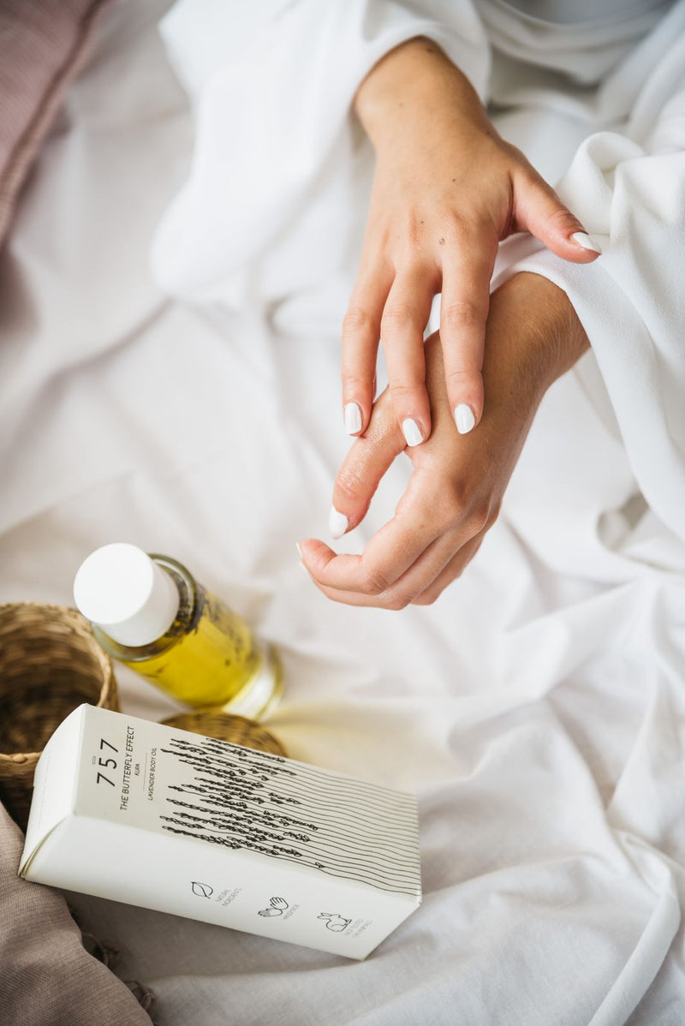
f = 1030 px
What depth would a depth sensor at the camera report for the white bottle cap, in centimeters? Format: JSON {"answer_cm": 39.5}
Next: overall length of the product packaging. Measure in centimeters. Format: JSON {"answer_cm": 14.1}
Edge to edge, how wide is the oil bottle located at (176, 631), in centimeters? Format: JSON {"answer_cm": 4.4}
Estimate the camera's range to the product packaging. Measure in centimeters. Format: JSON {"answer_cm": 35.5}
The product packaging less wide than 3 centimetres? Format: JSON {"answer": false}
